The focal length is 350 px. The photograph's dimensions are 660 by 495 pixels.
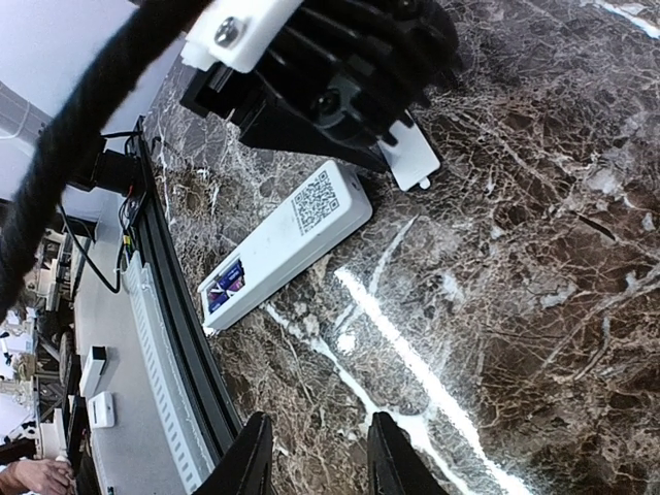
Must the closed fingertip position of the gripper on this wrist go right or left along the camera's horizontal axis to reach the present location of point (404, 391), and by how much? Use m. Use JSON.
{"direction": "right", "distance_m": 0.039}

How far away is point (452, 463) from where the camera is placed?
0.413 feet

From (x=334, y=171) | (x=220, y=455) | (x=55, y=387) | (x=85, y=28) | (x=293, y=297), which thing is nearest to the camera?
(x=334, y=171)

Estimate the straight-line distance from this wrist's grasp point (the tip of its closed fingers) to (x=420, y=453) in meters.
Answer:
0.074

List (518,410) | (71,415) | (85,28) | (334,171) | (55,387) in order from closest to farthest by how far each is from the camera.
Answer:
(518,410) → (334,171) → (85,28) → (71,415) → (55,387)

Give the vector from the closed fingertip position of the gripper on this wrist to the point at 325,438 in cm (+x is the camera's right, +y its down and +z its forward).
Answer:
(0.2, 5.2, 8.1)

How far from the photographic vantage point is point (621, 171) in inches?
3.98

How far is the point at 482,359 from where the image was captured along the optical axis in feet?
0.425

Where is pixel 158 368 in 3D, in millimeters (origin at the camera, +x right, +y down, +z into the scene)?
(-168, 124, 326)

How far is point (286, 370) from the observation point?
205mm

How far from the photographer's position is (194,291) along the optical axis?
0.303 metres

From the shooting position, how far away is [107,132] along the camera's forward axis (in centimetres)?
63.6

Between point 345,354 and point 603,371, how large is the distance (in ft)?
0.404

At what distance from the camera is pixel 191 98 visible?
0.389 ft

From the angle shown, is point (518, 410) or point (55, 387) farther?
point (55, 387)

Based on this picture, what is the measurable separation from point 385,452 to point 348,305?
0.112 metres

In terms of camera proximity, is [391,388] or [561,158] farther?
[391,388]

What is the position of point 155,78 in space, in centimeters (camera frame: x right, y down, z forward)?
(-32.7, -33.5, 59.3)

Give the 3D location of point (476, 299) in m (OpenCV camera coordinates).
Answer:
(0.066, 0.021, 0.137)

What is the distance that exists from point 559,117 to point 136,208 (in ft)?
1.621

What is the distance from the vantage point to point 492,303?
13.2 centimetres

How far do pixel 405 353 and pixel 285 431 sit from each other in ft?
0.317

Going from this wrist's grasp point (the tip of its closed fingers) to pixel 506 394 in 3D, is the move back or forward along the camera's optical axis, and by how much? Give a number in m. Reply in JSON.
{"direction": "forward", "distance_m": 0.025}

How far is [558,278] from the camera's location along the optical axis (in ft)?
0.377

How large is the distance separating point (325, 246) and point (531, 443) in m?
0.140

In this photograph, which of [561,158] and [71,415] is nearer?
[561,158]

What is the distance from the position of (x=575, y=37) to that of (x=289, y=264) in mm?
194
